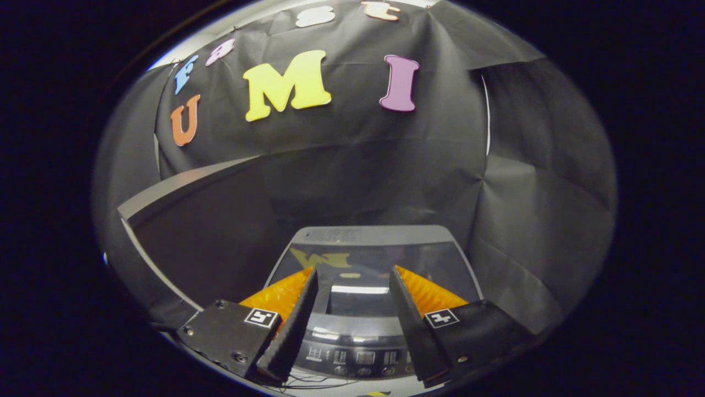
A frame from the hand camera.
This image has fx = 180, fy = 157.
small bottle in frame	NO
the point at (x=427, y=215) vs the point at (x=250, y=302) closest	point at (x=250, y=302)
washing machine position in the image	(x=361, y=234)
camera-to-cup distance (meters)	can't see any cup
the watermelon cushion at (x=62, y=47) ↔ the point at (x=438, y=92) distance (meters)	no watermelon cushion in view
